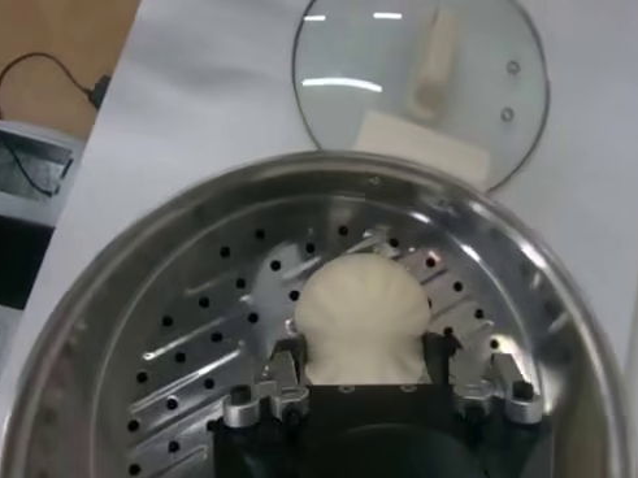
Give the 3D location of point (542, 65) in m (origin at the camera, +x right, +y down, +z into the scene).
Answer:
(0.248, -0.192, 0.458)

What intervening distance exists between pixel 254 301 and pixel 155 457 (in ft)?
0.358

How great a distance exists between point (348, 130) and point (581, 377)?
311 millimetres

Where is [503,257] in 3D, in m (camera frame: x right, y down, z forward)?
(0.109, 0.011, 0.244)

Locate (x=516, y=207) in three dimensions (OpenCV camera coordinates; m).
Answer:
(0.210, -0.034, 0.442)

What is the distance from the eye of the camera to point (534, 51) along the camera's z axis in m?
0.460

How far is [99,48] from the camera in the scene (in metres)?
1.195

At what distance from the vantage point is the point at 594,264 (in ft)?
1.431

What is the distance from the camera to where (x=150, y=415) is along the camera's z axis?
26.3cm

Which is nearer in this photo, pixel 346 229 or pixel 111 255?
pixel 111 255

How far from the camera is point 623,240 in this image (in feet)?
1.447

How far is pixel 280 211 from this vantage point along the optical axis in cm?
28.3

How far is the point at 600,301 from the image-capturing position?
43.1 centimetres

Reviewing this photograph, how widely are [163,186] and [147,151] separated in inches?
1.55

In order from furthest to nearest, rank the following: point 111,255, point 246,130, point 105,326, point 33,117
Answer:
point 33,117 > point 246,130 > point 105,326 > point 111,255

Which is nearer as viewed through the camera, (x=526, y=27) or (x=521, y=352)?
(x=521, y=352)

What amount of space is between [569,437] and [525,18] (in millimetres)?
438

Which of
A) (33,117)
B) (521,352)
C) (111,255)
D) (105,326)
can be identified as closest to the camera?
(111,255)

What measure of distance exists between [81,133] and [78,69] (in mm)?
178

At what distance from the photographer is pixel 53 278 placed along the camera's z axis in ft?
1.379

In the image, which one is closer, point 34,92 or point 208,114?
point 208,114

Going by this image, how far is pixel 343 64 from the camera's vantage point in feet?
1.478

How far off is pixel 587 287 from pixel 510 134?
18.3cm
